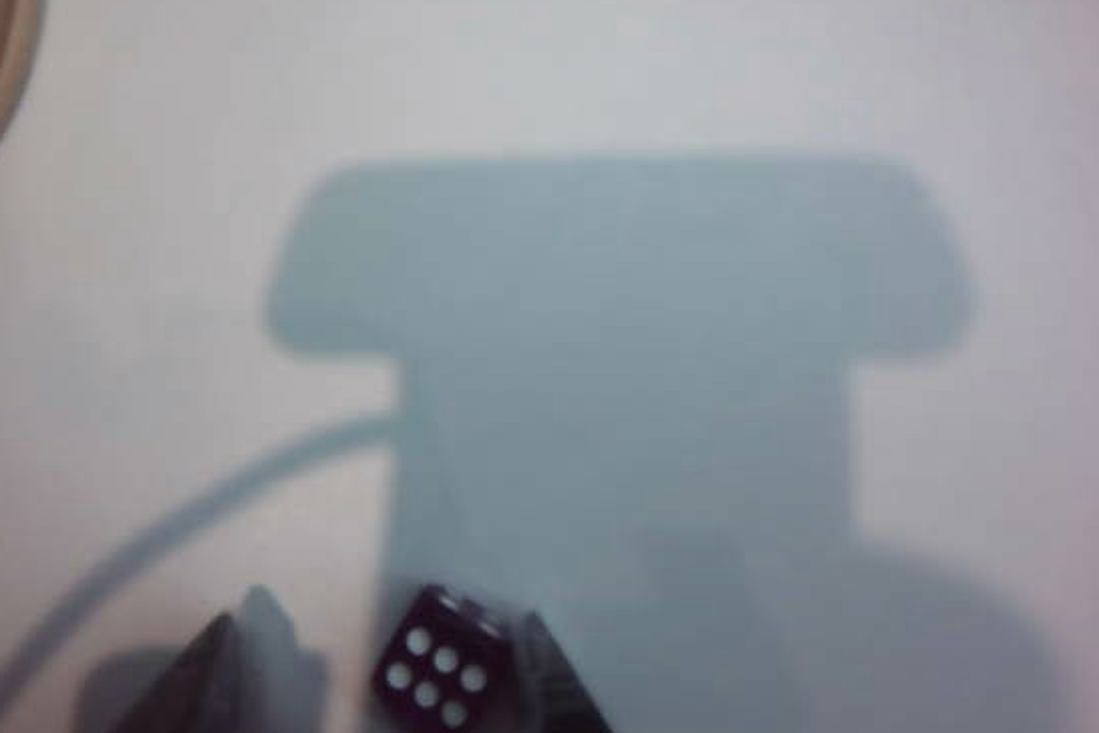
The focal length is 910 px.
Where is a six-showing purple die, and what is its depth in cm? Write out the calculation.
Location: (447, 653)
Edge pixels: (390, 637), (492, 693)
Size in the image = sqrt((492 - 390)^2 + (693 - 637)^2) = 116 px
Actual size: about 1.3 cm
Distance from the camera = focal length * actual size / size in the image = 910 * 1.3 / 116 = 10.2 cm
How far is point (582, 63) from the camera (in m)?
0.116
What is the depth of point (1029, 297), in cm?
10.6
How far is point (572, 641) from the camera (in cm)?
10.6
